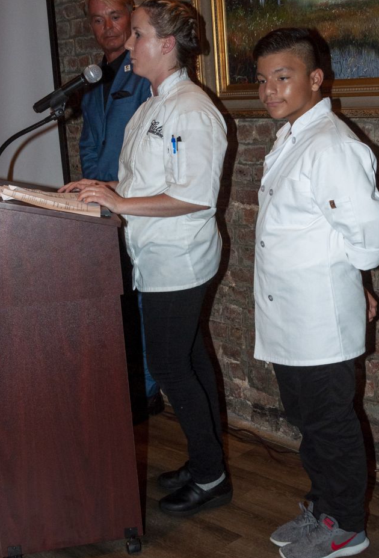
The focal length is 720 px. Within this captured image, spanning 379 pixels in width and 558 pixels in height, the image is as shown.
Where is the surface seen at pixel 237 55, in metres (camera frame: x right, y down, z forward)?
(0.20, -0.92, 2.91)

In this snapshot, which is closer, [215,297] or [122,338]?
[122,338]

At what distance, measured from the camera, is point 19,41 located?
3854 mm

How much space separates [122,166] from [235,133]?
76 cm

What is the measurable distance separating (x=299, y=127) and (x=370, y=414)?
1.26 m

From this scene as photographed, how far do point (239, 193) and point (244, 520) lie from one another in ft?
4.37

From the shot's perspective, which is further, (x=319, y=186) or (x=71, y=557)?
(x=71, y=557)

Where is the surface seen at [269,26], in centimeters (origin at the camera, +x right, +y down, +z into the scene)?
(31, -97, 274)

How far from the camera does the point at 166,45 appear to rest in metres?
2.24

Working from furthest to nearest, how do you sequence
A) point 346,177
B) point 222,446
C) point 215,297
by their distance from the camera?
point 215,297
point 222,446
point 346,177

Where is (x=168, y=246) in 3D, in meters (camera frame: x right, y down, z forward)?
(-0.07, -0.10, 2.27)

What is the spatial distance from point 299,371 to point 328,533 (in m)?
0.53

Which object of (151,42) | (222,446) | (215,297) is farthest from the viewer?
(215,297)

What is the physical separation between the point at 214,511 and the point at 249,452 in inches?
18.9

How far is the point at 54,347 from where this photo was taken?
206 centimetres

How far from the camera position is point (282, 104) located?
2003 millimetres

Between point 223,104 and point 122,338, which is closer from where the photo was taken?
point 122,338

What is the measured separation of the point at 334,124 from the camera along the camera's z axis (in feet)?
6.38

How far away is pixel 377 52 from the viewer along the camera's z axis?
7.98 ft

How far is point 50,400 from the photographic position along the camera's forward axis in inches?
82.2

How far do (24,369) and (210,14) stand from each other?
5.64ft

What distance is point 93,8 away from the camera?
10.2 feet

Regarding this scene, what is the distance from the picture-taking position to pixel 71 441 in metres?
2.12
